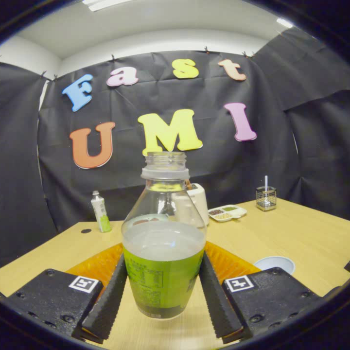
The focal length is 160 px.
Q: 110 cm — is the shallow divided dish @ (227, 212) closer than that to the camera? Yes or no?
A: yes
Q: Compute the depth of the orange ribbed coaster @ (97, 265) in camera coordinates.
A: about 8.5 cm
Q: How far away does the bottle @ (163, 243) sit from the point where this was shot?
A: about 8.9 cm
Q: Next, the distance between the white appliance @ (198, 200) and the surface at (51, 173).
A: about 92.0 cm
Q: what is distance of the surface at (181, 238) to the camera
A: about 9.3 cm
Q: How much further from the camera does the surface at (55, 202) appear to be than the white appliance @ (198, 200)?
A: about 22.9 cm
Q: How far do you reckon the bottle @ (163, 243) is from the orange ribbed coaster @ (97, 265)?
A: about 5.6 cm
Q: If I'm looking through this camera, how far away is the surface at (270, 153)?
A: about 87.8 cm
